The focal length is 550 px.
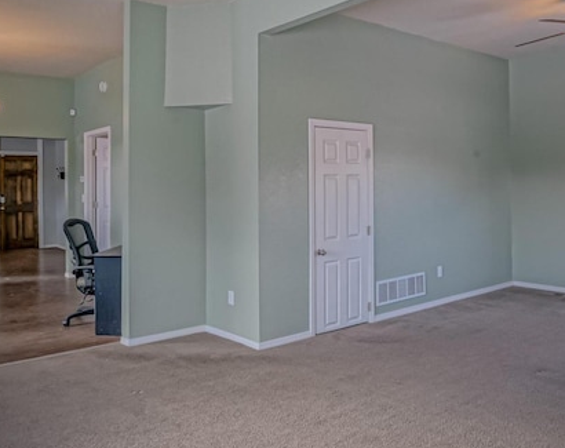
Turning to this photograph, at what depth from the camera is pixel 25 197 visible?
12.0 m

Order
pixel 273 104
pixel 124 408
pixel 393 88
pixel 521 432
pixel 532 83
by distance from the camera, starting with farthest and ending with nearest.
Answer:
pixel 532 83 → pixel 393 88 → pixel 273 104 → pixel 124 408 → pixel 521 432

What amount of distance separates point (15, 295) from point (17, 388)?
3481 mm

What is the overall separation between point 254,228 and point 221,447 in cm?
201

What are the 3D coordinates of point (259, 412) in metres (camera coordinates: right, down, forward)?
(-0.13, 1.12, 3.46)

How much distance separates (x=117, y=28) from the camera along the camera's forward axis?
574cm

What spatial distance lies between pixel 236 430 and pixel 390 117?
11.5 ft

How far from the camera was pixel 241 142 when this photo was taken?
15.8 ft

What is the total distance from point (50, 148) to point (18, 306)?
259 inches

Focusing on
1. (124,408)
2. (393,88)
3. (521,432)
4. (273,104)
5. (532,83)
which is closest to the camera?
(521,432)

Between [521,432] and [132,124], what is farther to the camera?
[132,124]

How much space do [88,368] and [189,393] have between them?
100cm

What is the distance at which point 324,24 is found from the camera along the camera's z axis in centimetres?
493

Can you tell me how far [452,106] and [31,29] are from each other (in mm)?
4630

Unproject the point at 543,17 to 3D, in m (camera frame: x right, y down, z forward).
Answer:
(2.50, -1.98, 4.94)

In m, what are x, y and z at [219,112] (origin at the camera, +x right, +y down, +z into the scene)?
(-0.57, -1.02, 5.06)

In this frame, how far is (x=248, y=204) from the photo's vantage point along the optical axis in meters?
4.74

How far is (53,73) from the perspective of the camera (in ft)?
27.1

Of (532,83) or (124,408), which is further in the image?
(532,83)

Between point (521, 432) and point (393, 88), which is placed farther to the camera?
point (393, 88)

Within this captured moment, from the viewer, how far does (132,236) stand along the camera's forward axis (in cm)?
491

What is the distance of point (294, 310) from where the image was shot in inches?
193

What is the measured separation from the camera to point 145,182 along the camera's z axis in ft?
16.2
